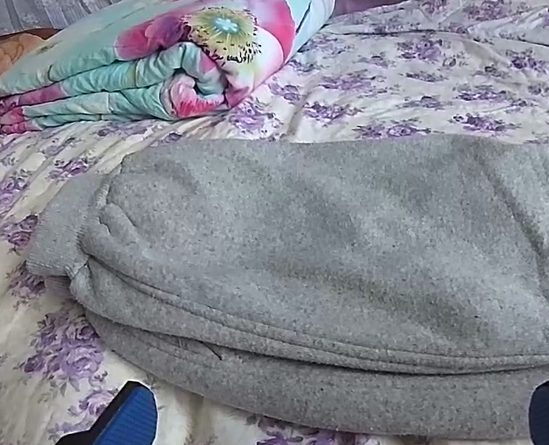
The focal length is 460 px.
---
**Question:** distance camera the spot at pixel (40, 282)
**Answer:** 29.1 cm

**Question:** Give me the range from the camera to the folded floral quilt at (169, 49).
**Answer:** 46.5 cm

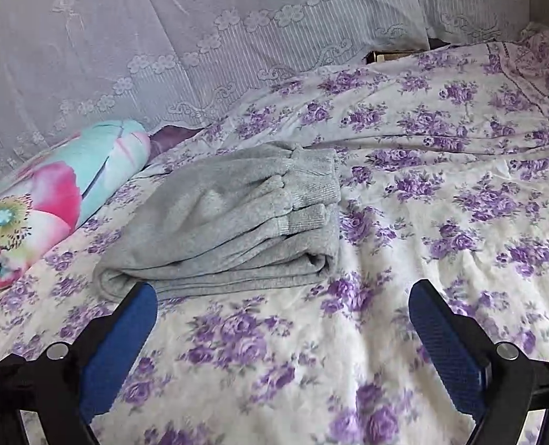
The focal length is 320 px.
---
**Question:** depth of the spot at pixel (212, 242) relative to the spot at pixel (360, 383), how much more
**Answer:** 9.8 cm

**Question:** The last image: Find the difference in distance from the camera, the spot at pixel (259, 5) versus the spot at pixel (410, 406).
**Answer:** 32.5 cm

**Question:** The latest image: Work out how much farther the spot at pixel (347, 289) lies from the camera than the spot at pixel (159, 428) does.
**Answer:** 7.9 cm

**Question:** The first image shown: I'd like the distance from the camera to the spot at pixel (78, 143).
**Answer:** 47.6 cm

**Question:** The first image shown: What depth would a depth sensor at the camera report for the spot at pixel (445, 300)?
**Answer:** 20.8 cm

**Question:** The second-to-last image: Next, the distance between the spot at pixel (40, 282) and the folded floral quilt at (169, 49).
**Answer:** 29.1 cm

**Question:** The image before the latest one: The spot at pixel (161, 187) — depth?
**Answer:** 27.0 cm

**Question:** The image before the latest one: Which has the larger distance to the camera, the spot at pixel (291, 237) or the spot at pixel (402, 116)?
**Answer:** the spot at pixel (402, 116)

